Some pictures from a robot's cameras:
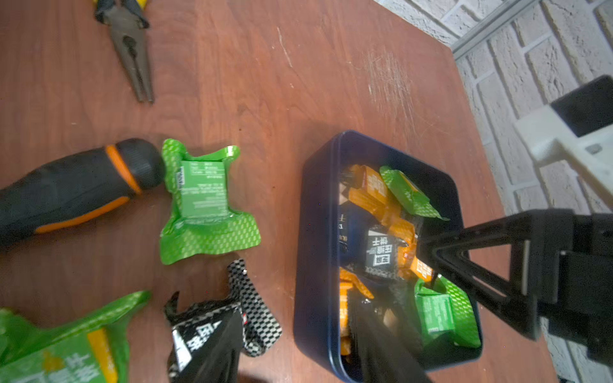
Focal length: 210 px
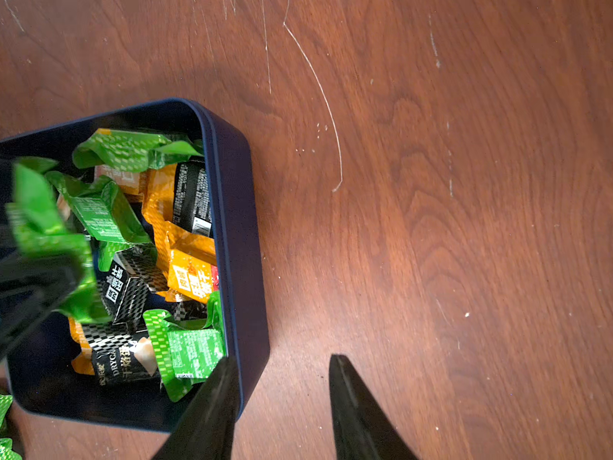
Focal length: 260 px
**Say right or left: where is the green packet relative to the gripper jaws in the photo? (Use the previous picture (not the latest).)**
left

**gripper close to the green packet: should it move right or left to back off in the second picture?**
right

